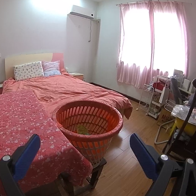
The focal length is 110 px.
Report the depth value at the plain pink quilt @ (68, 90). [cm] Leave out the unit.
149.0
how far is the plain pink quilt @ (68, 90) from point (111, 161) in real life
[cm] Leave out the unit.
107.6
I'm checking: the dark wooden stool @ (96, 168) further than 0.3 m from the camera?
yes
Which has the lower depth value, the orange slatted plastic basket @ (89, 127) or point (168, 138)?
orange slatted plastic basket @ (89, 127)
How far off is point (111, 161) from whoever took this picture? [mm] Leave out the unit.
984
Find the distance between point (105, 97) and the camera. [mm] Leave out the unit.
1289
